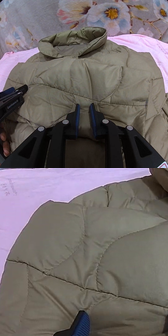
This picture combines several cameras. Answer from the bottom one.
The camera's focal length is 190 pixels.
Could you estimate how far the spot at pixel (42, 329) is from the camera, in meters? The estimated depth of the spot at pixel (42, 329) from the camera is 0.120 meters.
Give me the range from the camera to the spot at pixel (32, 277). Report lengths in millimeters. The estimated depth of the spot at pixel (32, 277) from the camera is 151 millimeters.
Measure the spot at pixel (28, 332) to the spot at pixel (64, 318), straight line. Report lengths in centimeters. As the crow flies, the spot at pixel (28, 332) to the spot at pixel (64, 318) is 2.8 centimeters.
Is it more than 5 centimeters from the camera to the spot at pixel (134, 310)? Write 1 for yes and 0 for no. 1
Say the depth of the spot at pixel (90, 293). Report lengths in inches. The spot at pixel (90, 293) lies at roughly 5.1 inches from the camera.
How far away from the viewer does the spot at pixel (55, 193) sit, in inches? The camera is separated from the spot at pixel (55, 193) by 13.1 inches.
